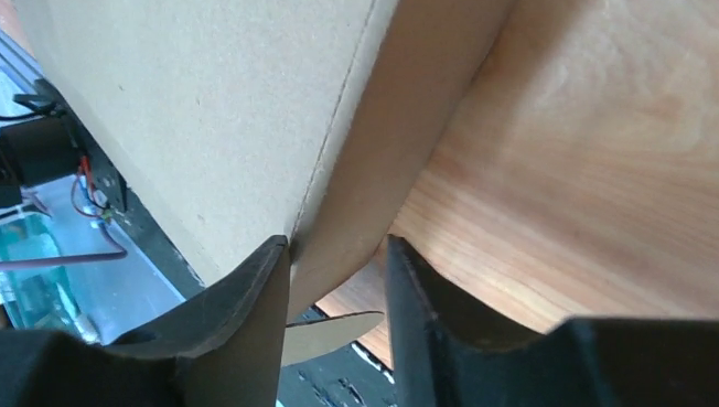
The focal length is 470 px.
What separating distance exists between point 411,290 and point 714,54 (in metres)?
0.090

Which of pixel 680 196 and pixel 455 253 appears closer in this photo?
pixel 680 196

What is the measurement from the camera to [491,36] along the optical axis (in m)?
0.139

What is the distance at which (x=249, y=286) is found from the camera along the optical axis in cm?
9.8

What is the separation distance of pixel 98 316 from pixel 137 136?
65.0cm

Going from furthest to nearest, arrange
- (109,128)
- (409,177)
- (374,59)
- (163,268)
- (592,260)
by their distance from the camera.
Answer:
(163,268) > (109,128) > (409,177) > (592,260) > (374,59)

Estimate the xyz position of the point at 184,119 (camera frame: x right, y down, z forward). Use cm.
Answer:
(-6.6, -3.2, 17.5)

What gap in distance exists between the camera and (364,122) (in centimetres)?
12.0

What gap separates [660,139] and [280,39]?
0.102 m

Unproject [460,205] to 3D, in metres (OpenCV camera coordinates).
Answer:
(0.037, 0.001, 0.178)

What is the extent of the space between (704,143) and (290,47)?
10.6 centimetres

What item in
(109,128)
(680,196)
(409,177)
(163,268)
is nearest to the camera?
(680,196)

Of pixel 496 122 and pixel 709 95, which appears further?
pixel 496 122

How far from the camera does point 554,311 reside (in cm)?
16.8

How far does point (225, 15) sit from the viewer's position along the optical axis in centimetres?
13.3

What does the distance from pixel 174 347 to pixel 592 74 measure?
124mm

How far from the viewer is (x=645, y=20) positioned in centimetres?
11.7

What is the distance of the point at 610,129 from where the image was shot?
0.132 metres

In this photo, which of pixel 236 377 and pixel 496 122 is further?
pixel 496 122

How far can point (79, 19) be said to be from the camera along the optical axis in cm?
22.8

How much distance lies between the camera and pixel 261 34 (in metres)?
0.124

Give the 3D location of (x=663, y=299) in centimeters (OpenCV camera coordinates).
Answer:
(8.8, 2.8, 14.1)

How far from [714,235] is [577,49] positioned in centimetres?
6.0
